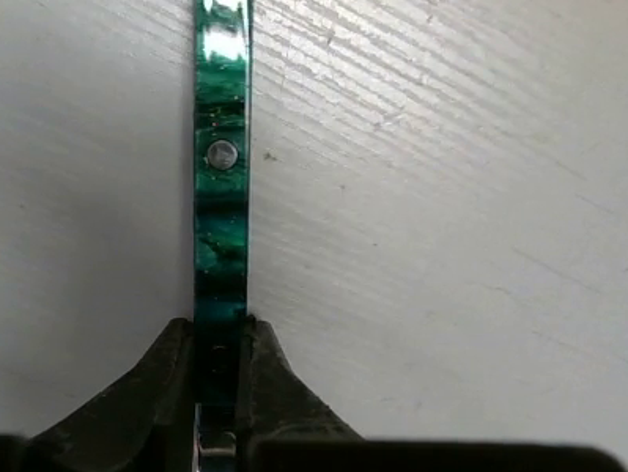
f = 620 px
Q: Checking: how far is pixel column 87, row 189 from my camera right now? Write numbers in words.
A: One hundred thirty-six millimetres.
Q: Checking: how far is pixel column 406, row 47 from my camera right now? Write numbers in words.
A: One hundred forty-three millimetres.
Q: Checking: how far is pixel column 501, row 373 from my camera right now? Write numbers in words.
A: One hundred sixty-seven millimetres.
